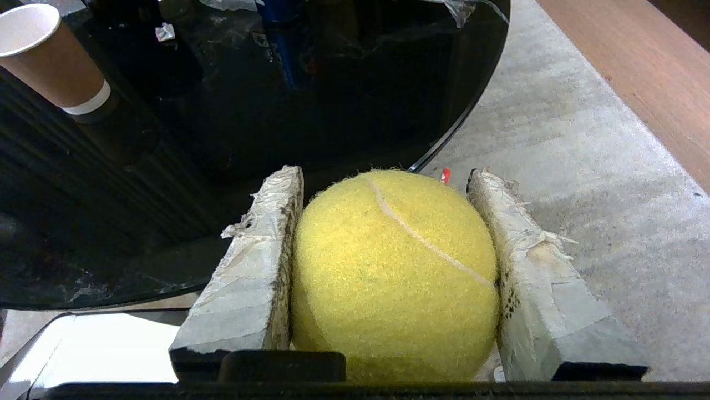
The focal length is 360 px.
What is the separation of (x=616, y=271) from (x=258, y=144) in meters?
0.722

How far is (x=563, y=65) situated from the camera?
96.3 cm

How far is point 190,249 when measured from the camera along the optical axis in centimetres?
32.0

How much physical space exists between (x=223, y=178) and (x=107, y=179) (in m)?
0.124

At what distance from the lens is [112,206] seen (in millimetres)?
349

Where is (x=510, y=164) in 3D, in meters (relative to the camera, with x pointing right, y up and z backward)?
(0.360, 0.088, -0.829)

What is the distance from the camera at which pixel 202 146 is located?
0.376 m

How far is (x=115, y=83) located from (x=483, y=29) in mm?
454

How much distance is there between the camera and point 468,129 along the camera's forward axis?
888 mm

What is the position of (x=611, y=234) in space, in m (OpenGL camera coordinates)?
(0.530, -0.067, -0.731)

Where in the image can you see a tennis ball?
(394,272)

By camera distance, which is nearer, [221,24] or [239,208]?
[239,208]

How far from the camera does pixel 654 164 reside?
80.2 cm

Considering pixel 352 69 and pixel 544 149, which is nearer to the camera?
pixel 352 69

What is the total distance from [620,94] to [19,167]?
3.922ft

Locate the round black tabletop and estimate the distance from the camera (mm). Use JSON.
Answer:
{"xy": [277, 111], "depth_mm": 390}

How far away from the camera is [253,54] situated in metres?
0.437

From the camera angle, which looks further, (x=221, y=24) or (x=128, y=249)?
(x=221, y=24)

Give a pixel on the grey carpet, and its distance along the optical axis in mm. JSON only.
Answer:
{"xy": [582, 183], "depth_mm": 792}

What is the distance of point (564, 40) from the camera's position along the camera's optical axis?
100.8cm
